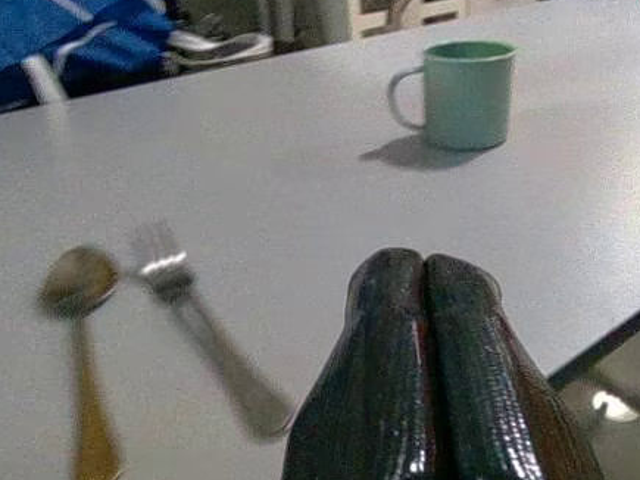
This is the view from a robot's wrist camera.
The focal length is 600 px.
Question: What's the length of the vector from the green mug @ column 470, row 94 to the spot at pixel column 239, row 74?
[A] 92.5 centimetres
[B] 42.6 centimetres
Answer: B

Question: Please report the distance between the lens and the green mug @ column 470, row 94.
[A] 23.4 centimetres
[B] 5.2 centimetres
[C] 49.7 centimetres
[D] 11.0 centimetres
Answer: C

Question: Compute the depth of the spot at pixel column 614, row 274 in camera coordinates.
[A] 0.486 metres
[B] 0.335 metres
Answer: B

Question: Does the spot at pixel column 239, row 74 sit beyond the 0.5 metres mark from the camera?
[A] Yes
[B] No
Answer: A

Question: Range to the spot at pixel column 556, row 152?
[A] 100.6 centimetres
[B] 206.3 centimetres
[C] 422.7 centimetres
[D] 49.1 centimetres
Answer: D

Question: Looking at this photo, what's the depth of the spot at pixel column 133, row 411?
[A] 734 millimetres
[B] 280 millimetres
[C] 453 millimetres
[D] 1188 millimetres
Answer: B

